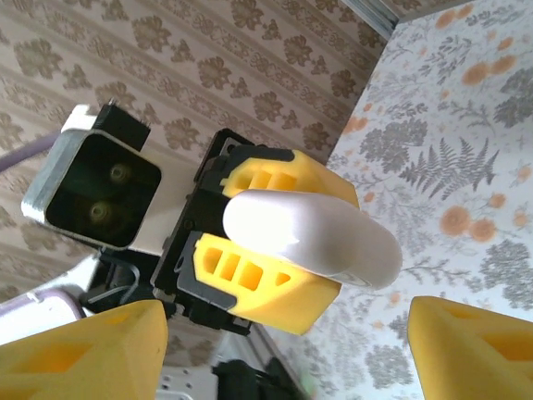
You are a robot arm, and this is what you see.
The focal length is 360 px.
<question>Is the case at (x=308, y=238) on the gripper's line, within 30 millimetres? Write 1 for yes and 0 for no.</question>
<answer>1</answer>
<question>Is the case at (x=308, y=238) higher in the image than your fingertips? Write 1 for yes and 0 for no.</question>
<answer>1</answer>
